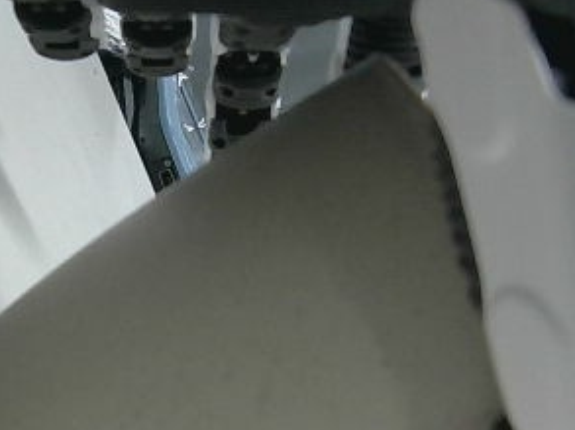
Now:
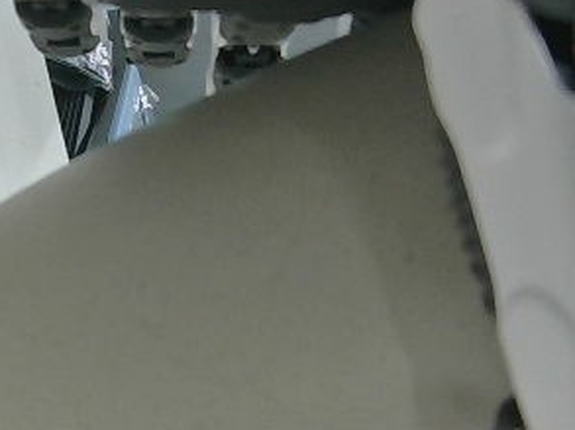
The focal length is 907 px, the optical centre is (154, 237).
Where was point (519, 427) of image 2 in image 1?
on the gripper
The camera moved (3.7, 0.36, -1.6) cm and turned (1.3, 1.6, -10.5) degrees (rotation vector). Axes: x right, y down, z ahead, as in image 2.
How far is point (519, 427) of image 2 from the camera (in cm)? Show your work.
In image 1: it moves with the camera, so can't triangulate
Depth ≈ 9.0 cm
